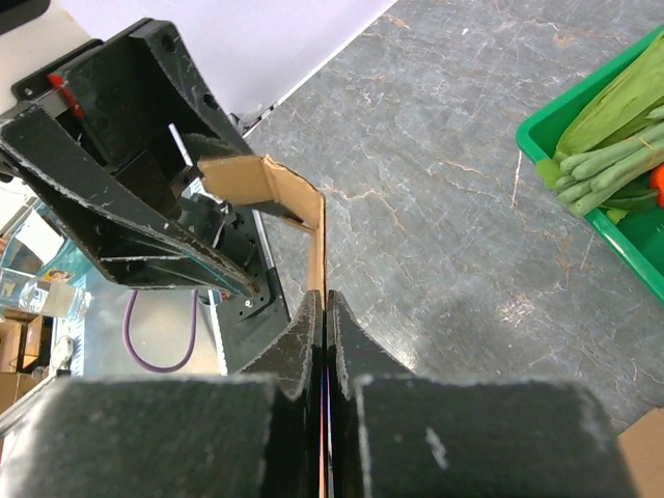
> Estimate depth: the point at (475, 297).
40.2 cm
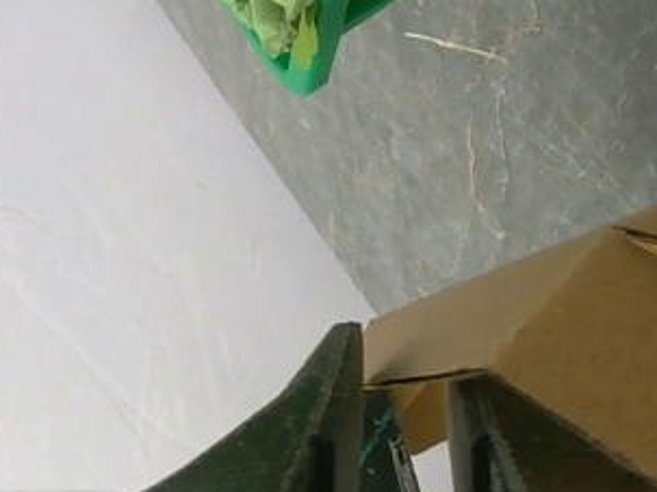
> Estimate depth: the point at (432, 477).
70.9 cm
